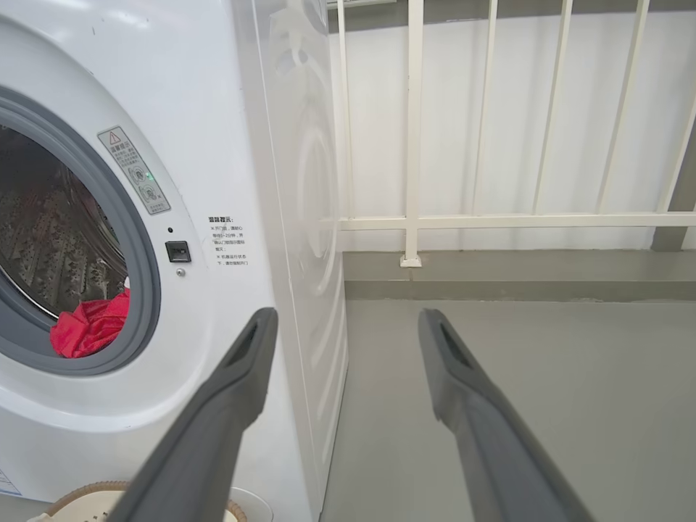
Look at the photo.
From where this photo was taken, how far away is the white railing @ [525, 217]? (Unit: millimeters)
1253 mm.
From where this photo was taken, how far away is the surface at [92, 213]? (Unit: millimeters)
772 mm.
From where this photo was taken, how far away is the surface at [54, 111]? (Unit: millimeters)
318 mm.
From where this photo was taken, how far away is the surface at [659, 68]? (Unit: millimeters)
1111 mm.
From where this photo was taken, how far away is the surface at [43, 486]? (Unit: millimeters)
531 mm.
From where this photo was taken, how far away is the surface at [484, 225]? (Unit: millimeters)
1290 mm.
